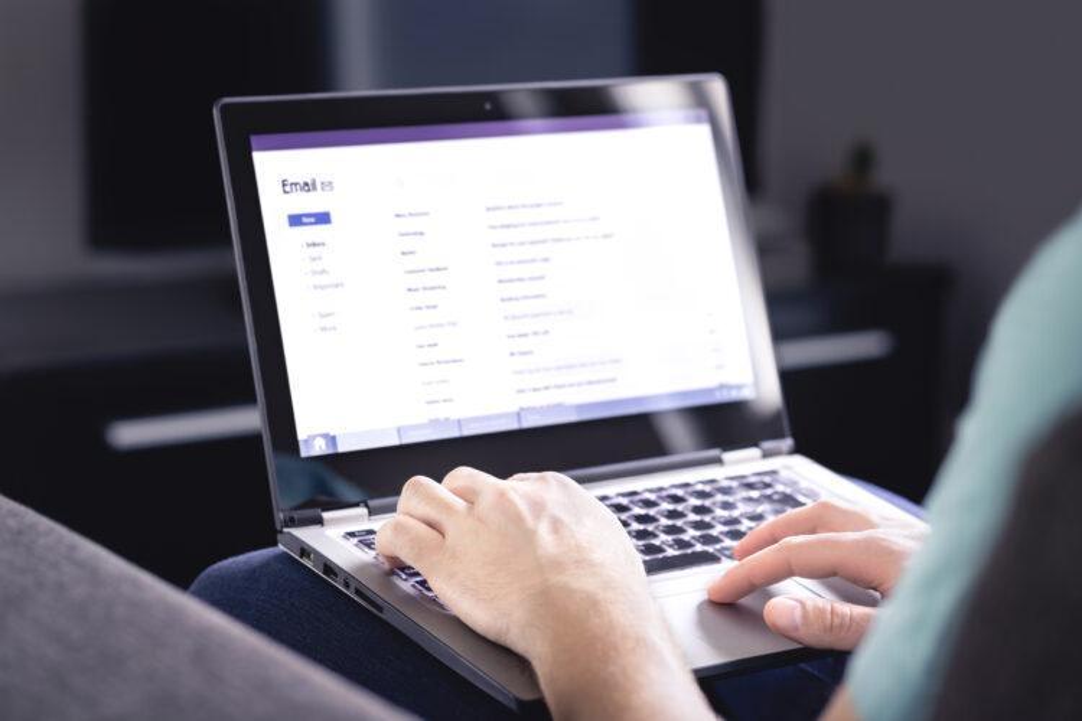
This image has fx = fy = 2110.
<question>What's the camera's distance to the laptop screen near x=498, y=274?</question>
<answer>1186 millimeters</answer>
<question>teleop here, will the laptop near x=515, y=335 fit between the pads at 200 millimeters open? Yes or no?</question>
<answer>no</answer>
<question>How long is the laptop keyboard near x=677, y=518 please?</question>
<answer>254 millimeters</answer>
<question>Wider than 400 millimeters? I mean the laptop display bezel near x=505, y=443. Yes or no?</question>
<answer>no</answer>
